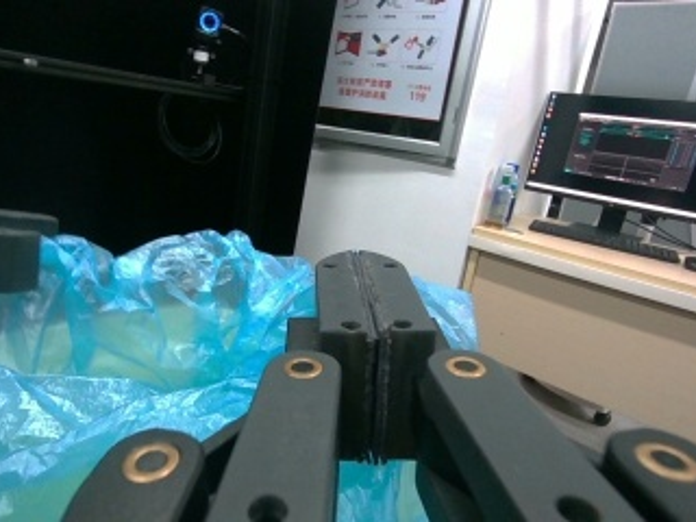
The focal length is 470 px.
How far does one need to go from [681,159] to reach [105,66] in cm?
172.7

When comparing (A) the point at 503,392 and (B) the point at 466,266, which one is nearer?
(A) the point at 503,392

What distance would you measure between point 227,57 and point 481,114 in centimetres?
82.3

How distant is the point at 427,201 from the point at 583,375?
70.3cm

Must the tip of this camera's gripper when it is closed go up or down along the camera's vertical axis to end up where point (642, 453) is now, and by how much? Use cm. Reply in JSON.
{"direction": "down", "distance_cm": 1.7}

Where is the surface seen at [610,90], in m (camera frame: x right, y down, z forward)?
(1.036, -0.678, 1.938)

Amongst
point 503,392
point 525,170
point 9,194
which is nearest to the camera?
point 503,392

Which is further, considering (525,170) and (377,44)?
(525,170)

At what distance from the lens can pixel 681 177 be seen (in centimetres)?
152.7

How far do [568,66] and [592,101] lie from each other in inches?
10.13

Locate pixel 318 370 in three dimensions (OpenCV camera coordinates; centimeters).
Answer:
(-0.5, 1.7, 7.5)

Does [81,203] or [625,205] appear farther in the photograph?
[625,205]

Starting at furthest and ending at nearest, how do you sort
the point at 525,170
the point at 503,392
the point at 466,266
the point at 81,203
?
the point at 525,170, the point at 466,266, the point at 81,203, the point at 503,392

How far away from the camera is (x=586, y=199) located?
169.7 centimetres

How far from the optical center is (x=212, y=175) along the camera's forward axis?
1638mm

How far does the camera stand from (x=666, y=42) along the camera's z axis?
1812 mm

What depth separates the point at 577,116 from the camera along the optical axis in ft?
5.532

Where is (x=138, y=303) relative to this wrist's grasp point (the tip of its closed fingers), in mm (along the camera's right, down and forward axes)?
(-103, 14, 109)

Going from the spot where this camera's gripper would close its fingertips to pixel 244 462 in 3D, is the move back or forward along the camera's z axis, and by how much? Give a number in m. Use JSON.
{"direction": "back", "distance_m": 0.059}

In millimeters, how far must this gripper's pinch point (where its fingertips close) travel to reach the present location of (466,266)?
1512

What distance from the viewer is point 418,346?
8.8cm

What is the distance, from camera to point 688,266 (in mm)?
1399

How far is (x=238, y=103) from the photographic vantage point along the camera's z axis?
5.270 ft

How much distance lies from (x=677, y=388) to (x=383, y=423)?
1498 millimetres

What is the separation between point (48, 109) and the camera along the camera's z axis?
3.835 ft

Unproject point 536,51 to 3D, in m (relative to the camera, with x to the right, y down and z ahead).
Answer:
(0.593, -0.665, 1.532)

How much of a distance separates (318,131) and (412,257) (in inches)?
23.13
